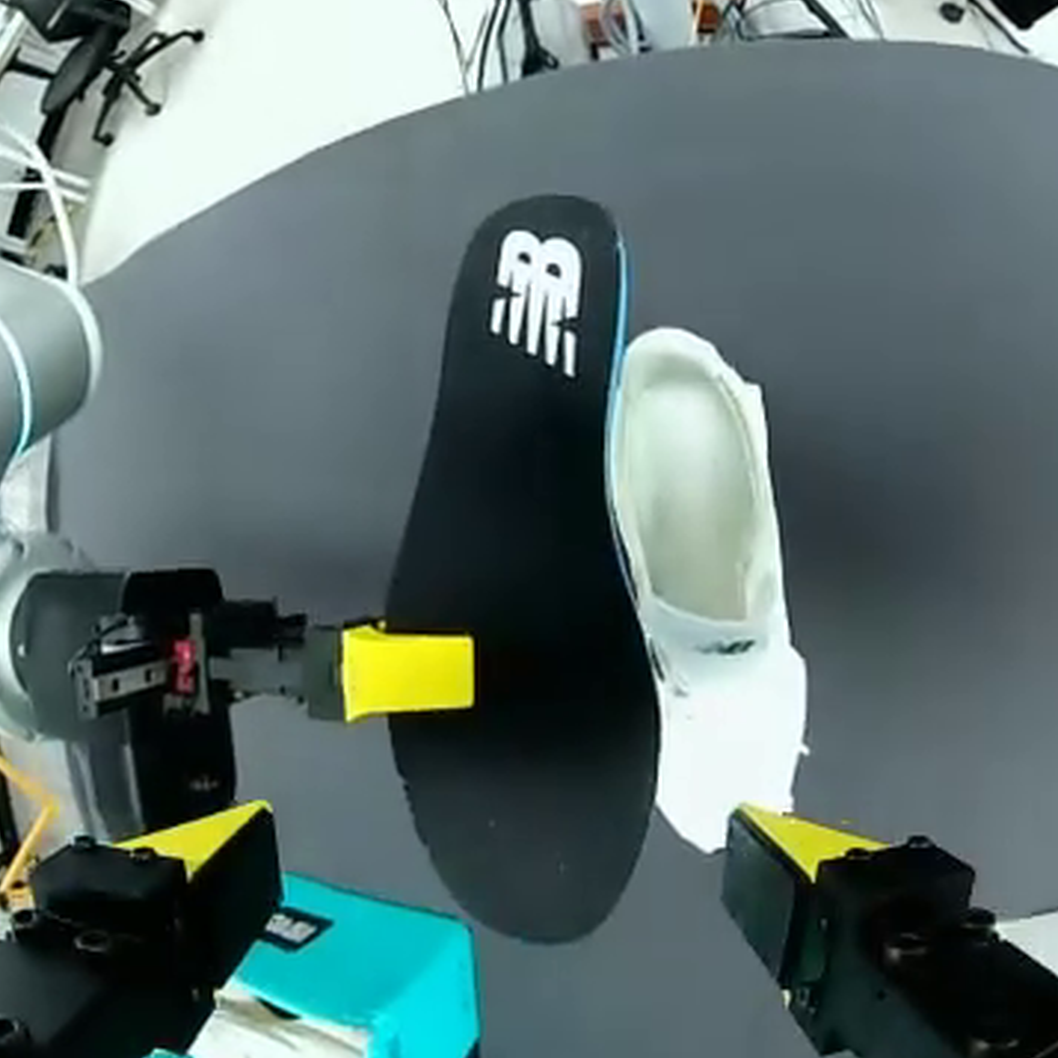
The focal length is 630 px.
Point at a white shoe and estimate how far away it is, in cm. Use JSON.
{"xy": [691, 481], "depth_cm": 30.8}
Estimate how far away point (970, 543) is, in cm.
31.2
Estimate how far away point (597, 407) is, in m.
0.185
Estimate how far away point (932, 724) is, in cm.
32.2
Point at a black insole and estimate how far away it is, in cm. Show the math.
Location: (531, 783)
Opposite edges: (393, 576), (618, 566)
Size in the image = sqrt((618 - 393)**2 + (576 - 566)**2) = 225 px
Real size ~ 7.3 cm
Distance from the camera = focal length * real size / size in the image = 630 * 7.3 / 225 = 20.4 cm
